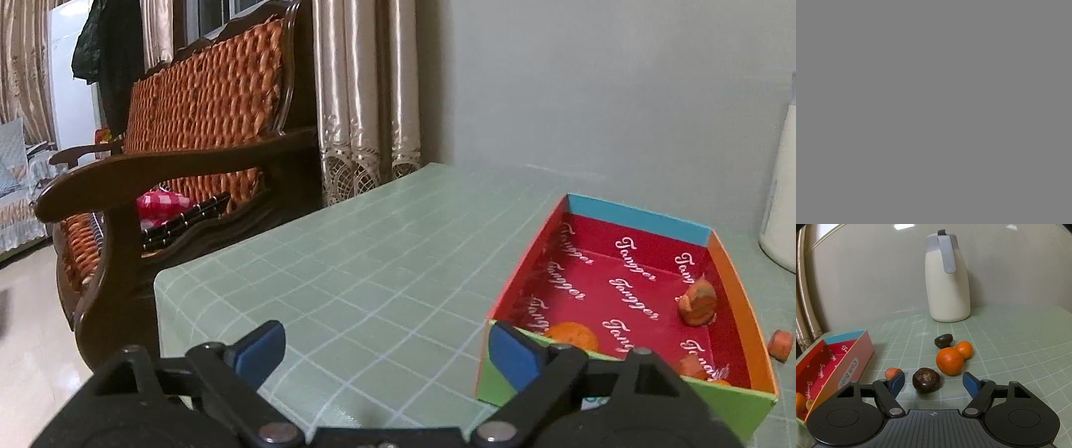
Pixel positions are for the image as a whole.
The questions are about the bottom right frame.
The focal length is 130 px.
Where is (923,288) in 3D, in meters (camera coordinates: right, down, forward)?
(-0.036, -0.200, 0.454)

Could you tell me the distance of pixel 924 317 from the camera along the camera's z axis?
0.431m

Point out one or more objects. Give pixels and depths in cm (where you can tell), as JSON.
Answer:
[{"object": "green grid-mat table", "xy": [1012, 344], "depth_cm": 23.1}, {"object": "red-lined box", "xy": [836, 362]}]

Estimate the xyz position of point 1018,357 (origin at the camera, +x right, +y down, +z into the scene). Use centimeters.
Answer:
(15.3, 2.8, 19.5)

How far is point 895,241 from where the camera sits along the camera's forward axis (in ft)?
1.186

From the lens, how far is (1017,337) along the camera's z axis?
25.1 centimetres

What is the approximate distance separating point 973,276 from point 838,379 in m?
0.500

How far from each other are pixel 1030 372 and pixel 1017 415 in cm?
16.1

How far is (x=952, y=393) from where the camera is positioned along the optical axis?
0.163 meters

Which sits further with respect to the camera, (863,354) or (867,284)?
(867,284)

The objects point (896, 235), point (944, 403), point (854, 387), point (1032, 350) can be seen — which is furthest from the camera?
point (896, 235)

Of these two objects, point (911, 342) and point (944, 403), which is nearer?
point (944, 403)

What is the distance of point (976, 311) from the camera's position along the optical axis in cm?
41.9

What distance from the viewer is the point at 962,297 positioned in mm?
332

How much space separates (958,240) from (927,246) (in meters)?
0.167

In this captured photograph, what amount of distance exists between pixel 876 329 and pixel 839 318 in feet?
1.034

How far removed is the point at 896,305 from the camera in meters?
0.489

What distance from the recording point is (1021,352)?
0.205 m
